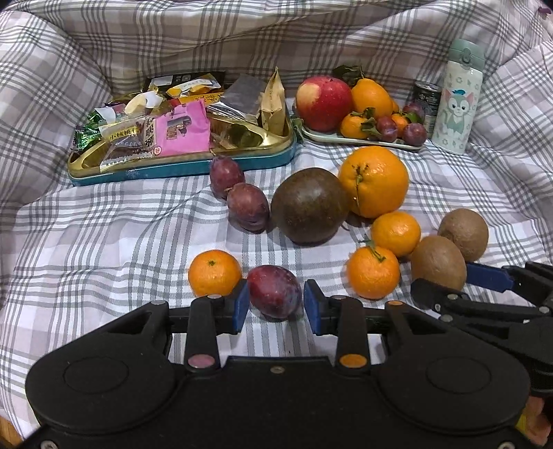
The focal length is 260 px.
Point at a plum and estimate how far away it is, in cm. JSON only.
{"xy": [273, 290], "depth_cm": 15.5}
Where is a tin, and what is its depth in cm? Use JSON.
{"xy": [179, 168], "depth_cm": 26.2}
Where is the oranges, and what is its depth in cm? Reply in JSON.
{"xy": [374, 180], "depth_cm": 20.2}
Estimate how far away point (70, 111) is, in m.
0.268
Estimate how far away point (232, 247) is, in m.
0.219
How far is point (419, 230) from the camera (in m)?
0.198
